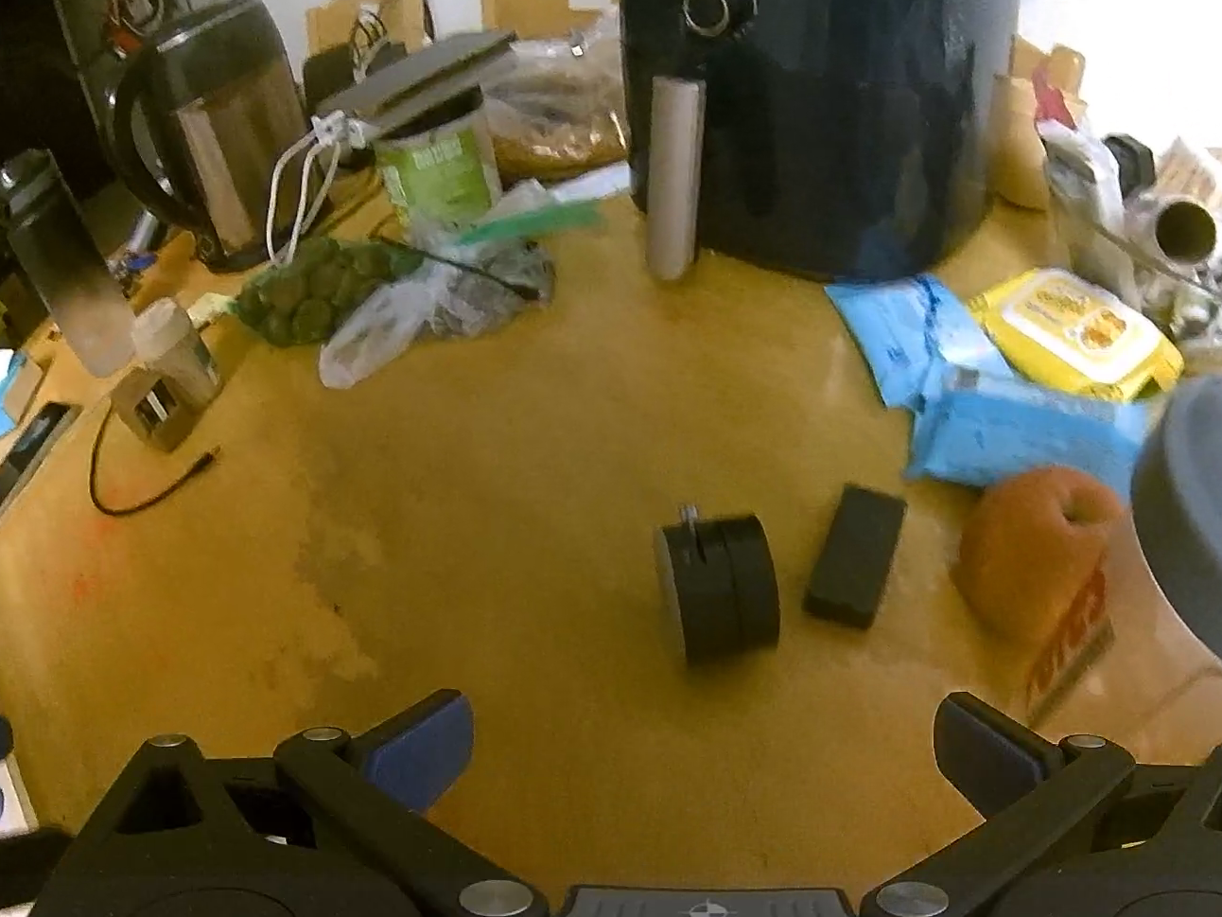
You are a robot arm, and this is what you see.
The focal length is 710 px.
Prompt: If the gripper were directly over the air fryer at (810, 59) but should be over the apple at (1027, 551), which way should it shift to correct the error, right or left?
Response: right

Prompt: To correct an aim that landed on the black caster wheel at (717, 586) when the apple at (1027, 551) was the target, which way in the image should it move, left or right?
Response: right

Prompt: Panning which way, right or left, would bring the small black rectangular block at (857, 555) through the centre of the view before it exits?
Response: right

